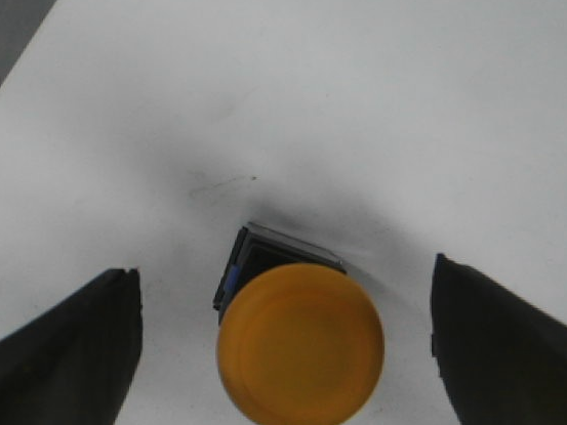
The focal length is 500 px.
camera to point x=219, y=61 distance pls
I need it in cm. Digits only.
17.9
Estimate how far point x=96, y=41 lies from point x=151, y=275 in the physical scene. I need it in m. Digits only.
0.086
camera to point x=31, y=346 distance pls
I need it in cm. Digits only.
7.7
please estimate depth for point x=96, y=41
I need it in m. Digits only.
0.175
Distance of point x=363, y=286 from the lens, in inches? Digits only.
7.6
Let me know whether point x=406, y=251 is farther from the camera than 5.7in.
Yep
